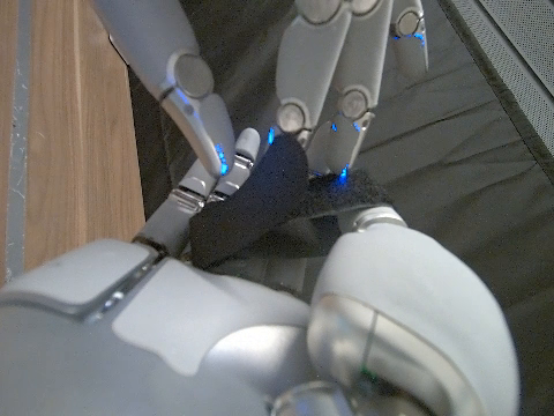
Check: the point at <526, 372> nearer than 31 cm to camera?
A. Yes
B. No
B
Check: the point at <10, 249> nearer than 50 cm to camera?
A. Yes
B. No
A
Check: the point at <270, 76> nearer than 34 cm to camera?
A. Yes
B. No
B
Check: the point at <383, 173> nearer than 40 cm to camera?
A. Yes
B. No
B
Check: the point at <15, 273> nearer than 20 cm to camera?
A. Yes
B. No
B
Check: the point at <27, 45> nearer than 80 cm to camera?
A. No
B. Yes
B
